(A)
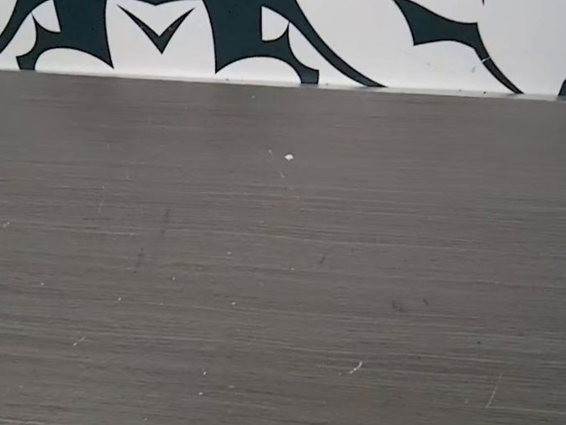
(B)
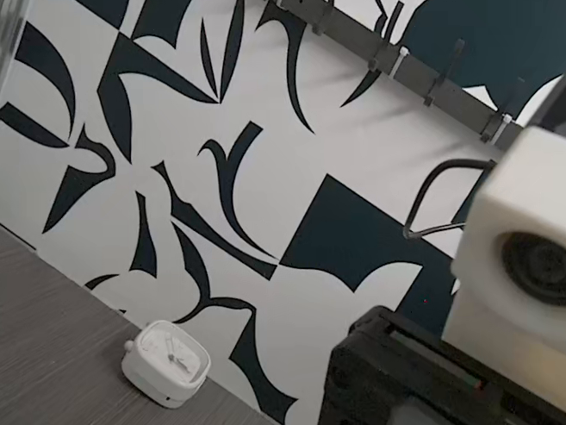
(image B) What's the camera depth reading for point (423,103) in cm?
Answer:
69.6 cm from the camera.
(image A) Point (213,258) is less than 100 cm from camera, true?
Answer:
Yes
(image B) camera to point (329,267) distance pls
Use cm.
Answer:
Roughly 76.5 cm from the viewpoint.
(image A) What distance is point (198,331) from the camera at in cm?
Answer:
It's 42.0 cm away.
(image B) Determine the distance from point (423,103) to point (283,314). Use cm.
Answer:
Around 32.0 cm, point to point.
